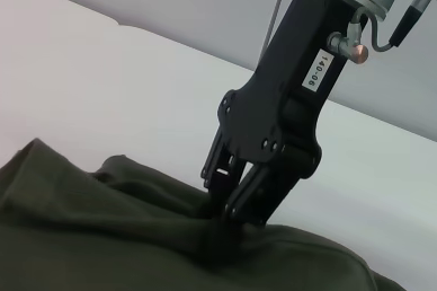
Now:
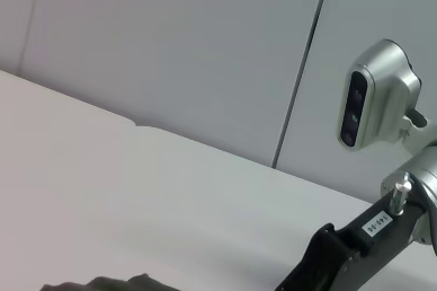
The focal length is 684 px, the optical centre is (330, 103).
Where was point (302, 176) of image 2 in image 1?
hidden
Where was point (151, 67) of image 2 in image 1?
out of view
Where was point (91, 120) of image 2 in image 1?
[74, 17]
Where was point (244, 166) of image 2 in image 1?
[228, 69]
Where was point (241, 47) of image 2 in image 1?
out of view
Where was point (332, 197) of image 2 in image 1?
hidden
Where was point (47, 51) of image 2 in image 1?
out of view
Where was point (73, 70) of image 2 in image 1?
out of view
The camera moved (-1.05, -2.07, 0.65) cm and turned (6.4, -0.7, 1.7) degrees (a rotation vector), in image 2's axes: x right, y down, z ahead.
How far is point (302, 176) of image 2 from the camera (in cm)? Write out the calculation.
Match in image 1: hidden, so can't triangulate
Depth: about 86.0 cm
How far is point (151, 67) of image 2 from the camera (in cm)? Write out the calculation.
Match in image 1: out of view, so can't triangulate
Depth: about 88.1 cm
